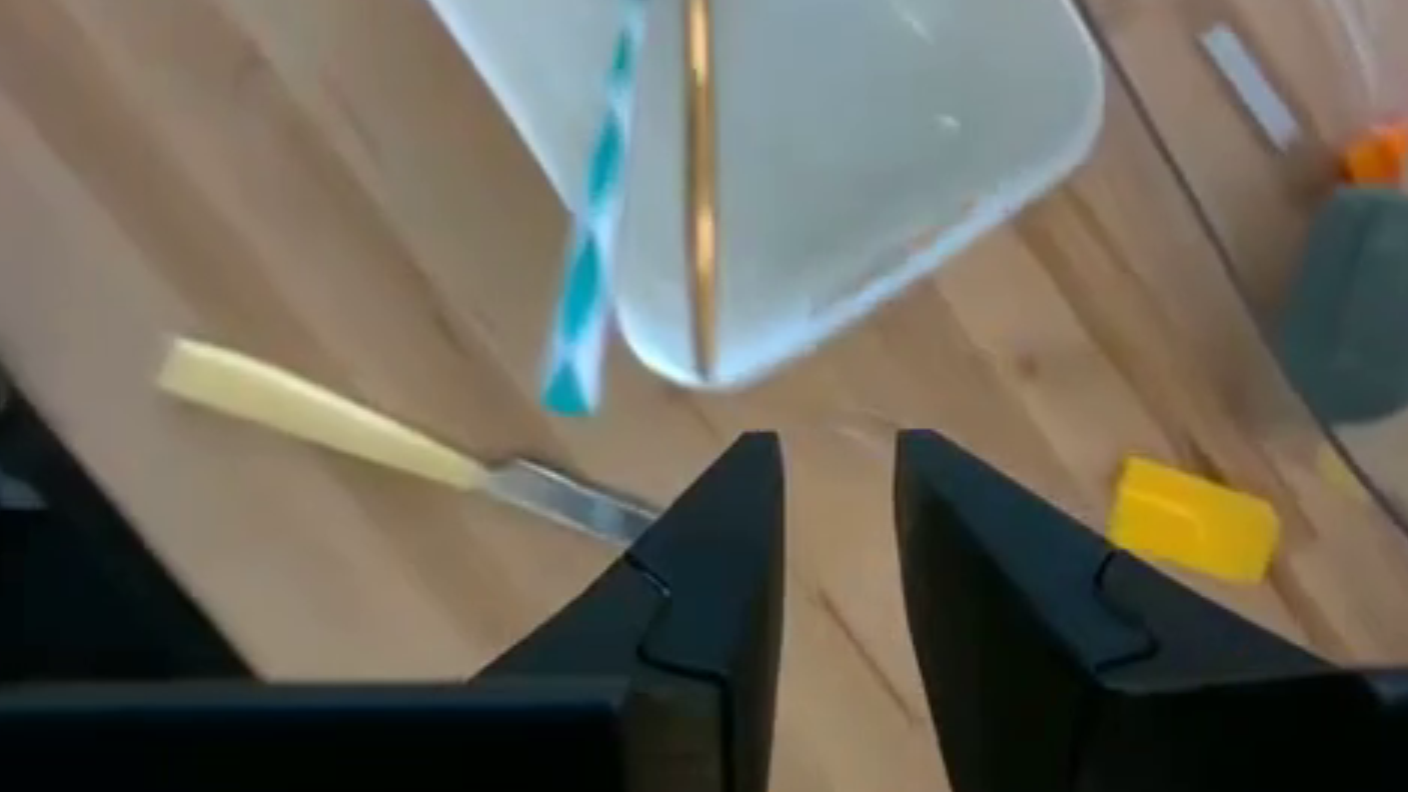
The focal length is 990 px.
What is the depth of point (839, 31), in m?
0.311
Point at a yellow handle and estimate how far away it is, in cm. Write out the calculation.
Position in the image: (211, 376)
Opposite edges: (166, 361), (485, 468)
Span in pixels = sqrt((485 - 166)^2 + (468 - 361)^2) = 336 px
Physical span: about 10.9 cm
Depth = focal length * physical span / span in pixels = 990 * 10.9 / 336 = 32.1 cm
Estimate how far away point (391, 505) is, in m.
0.338
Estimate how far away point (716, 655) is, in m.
0.061
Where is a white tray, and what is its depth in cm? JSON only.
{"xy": [905, 52], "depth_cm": 31.2}
